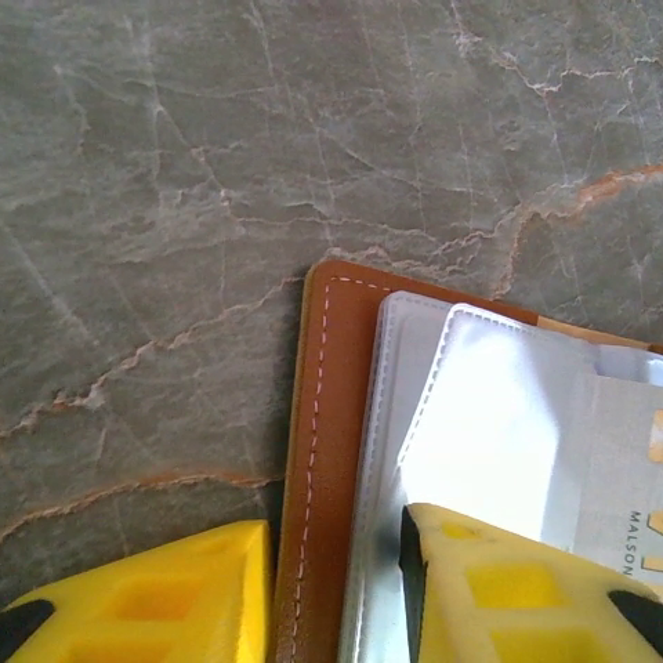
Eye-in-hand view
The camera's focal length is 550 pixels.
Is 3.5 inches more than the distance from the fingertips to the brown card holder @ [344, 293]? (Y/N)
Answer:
Y.
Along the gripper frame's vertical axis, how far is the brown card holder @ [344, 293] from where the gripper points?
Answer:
Up 1.4 inches.
